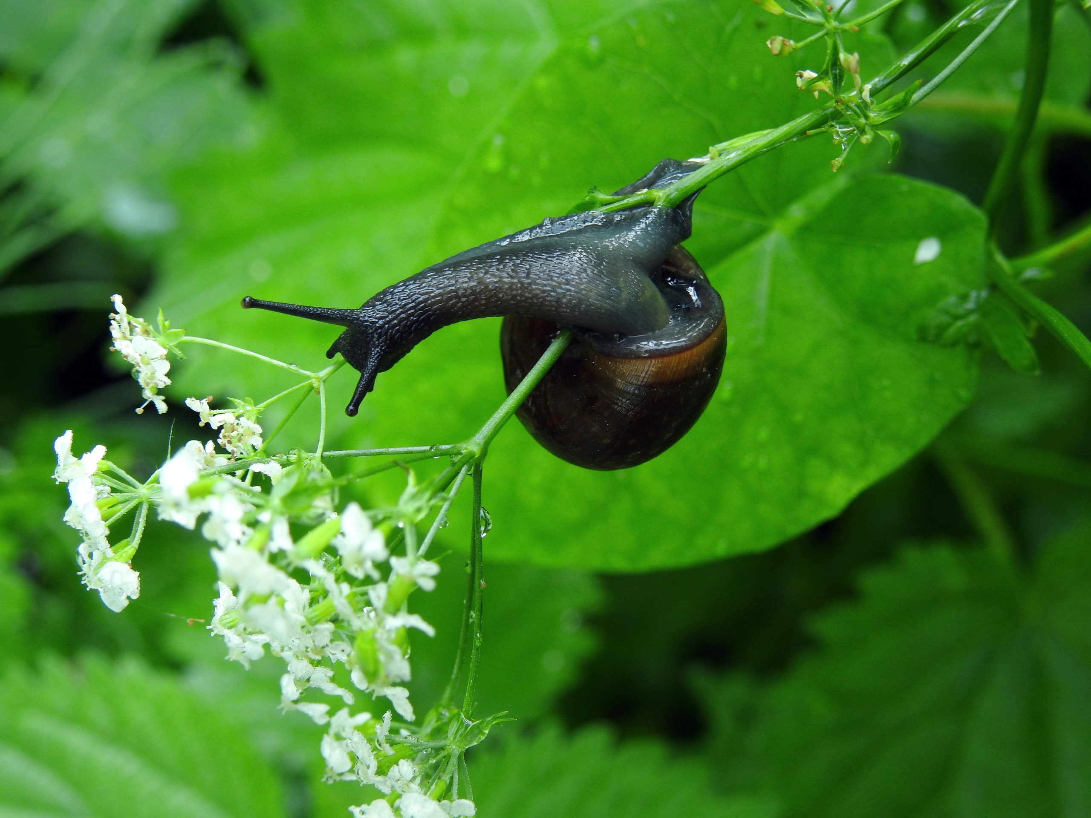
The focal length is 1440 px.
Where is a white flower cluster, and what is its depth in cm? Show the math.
Position in the image: (93, 524)
Edge pixels: (67, 432), (119, 609)
Span in pixels = sqrt((119 - 67)^2 + (609 - 432)^2) = 184 px
Physical span ≈ 1.6 cm
Depth = focal length * physical span / span in pixels = 1440 * 1.6 / 184 = 12.5 cm
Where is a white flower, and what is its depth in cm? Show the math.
Position in the image: (141, 353)
Edge pixels: (115, 296), (166, 410)
Span in pixels = sqrt((166 - 115)^2 + (410 - 296)^2) = 125 px
Physical span ≈ 1.1 cm
Depth = focal length * physical span / span in pixels = 1440 * 1.1 / 125 = 12.7 cm
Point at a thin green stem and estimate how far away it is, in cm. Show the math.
Position in the image: (476, 592)
Edge pixels: (469, 717), (478, 462)
Span in pixels = sqrt((478 - 469)^2 + (717 - 462)^2) = 255 px
Physical span ≈ 2.2 cm
Depth = focal length * physical span / span in pixels = 1440 * 2.2 / 255 = 12.4 cm
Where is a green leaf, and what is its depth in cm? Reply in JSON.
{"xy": [1008, 335], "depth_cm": 15.1}
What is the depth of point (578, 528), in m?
0.177
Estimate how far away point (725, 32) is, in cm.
15.9
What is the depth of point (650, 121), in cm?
16.4
